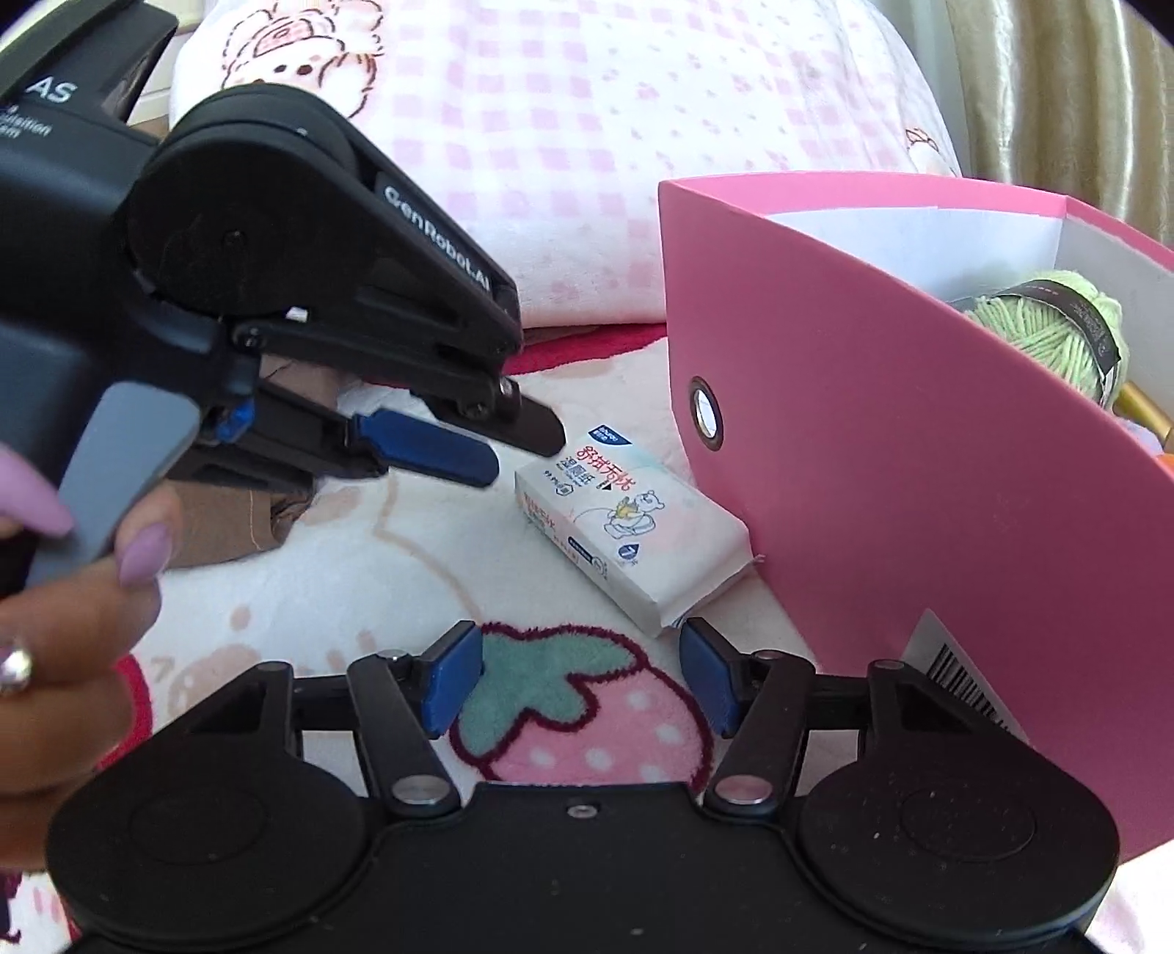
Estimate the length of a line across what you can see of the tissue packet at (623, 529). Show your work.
True size ≈ 4.4 cm
Endpoints: (582, 572), (677, 474)
Size in pixels = √((677 - 582)² + (572 - 474)²) = 136 px
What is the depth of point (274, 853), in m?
0.042
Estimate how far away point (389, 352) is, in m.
0.109
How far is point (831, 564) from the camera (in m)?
0.126
